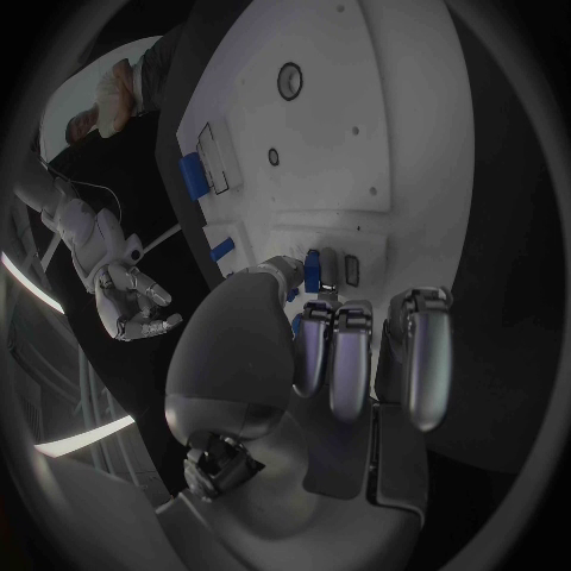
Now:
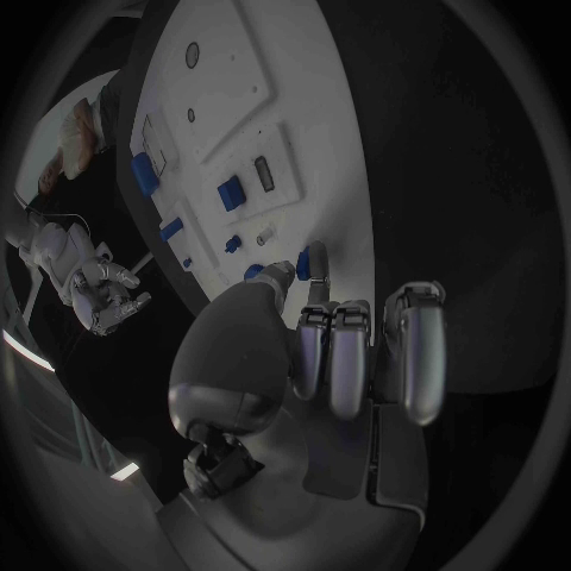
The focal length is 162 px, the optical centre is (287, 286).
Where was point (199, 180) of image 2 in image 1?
[265, 220]
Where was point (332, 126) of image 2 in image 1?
[429, 269]
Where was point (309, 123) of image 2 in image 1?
[411, 254]
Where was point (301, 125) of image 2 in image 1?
[403, 251]
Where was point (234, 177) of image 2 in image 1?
[317, 255]
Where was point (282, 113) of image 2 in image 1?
[389, 228]
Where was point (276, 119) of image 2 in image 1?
[380, 229]
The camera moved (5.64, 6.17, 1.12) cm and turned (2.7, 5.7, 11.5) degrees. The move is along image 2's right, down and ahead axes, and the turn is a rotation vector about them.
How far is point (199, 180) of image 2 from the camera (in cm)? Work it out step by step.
In image 1: (265, 220)
Lens distortion: too large to triangulate
Estimated depth ~ 16.9 cm
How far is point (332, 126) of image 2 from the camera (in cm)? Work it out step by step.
In image 1: (429, 269)
Lens distortion: too large to triangulate
Estimated depth ~ 8.6 cm
